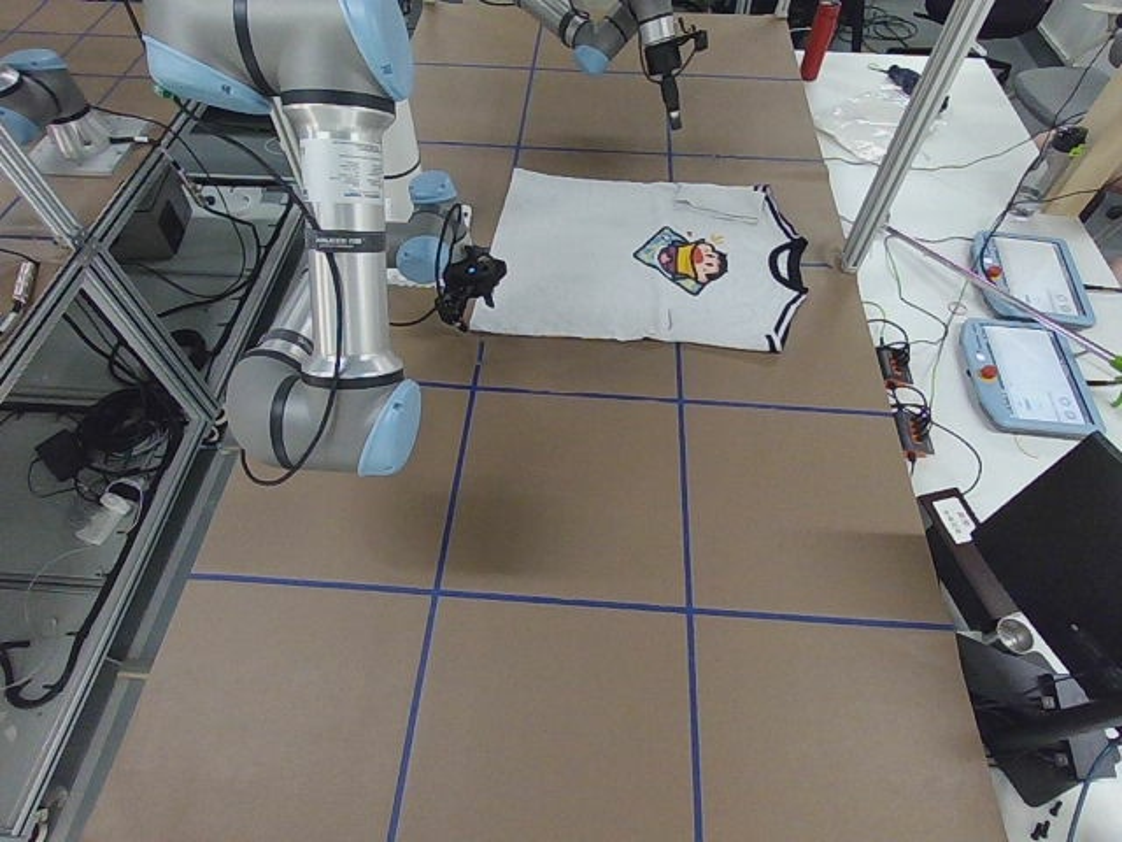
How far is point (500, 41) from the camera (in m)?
2.05
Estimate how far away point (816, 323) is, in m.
1.35
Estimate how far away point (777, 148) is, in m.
1.71
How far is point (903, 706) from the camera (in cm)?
92.8
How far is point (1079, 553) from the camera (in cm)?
83.7
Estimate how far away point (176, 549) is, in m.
1.97
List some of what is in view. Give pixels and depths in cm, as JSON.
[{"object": "white grey cartoon t-shirt", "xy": [572, 255], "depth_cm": 146.6}, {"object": "metal reacher grabber tool", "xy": [965, 271], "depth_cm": 155.0}, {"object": "red cylinder bottle", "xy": [823, 28], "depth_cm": 198.0}, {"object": "aluminium frame post", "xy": [919, 125], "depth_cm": 114.1}, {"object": "orange grey usb hub", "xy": [894, 363], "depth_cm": 138.0}, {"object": "clear plastic bag", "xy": [866, 121], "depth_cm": 196.9}]
